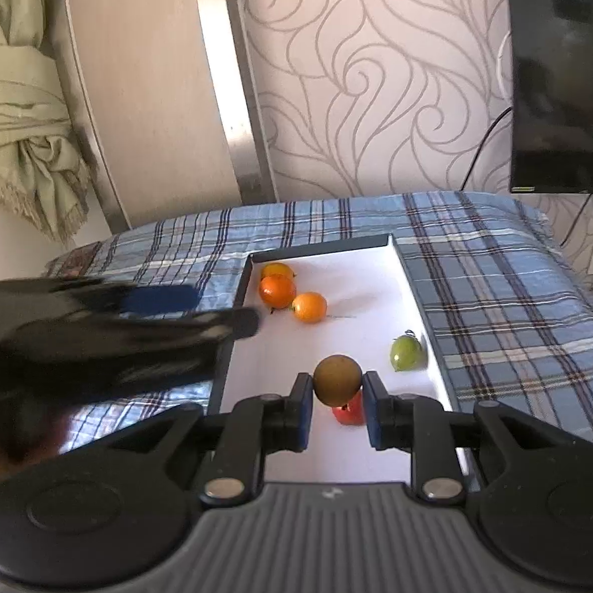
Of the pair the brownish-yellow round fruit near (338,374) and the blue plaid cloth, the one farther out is the blue plaid cloth.
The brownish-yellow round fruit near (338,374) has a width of 1.7cm.
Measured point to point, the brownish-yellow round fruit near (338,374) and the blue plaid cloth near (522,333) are 26.4cm apart.
